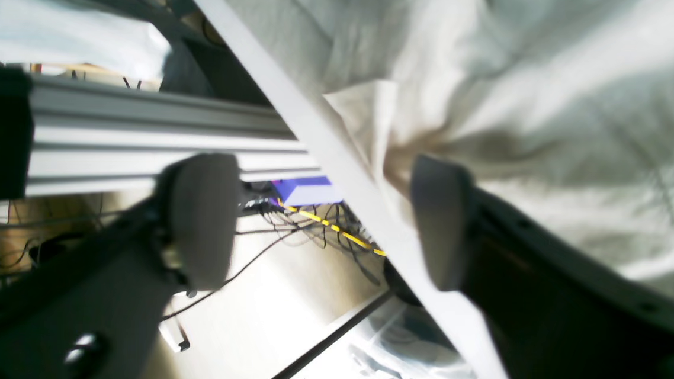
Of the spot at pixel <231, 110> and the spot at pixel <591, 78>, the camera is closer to the spot at pixel <591, 78>.
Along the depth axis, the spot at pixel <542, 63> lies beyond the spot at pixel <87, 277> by 3.2 inches.
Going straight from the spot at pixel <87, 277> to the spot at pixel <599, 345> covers 3.6 inches.
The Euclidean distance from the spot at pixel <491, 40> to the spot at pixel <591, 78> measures 1.7 inches.
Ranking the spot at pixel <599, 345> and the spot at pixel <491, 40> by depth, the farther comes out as the spot at pixel <491, 40>.
